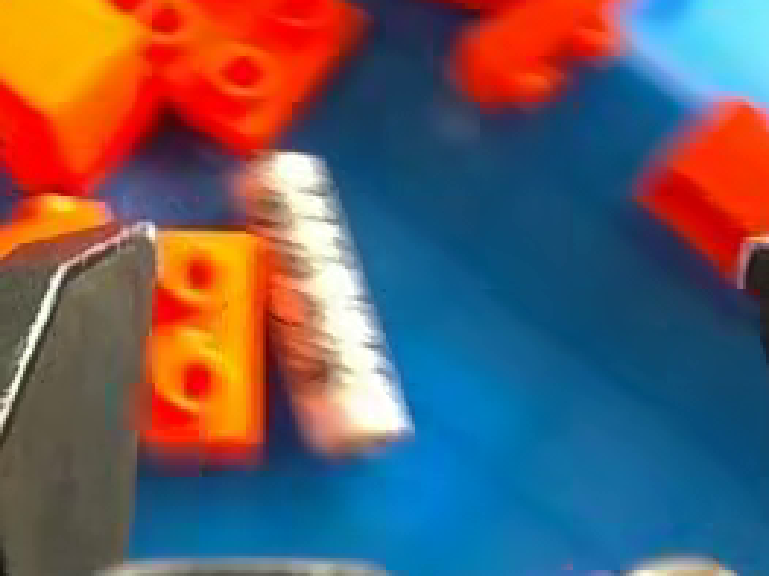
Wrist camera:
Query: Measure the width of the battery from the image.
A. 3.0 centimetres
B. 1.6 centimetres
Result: B
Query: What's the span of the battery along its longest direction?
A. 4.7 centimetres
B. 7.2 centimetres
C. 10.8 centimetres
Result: A
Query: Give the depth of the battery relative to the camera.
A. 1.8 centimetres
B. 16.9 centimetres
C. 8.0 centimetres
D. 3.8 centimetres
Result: B
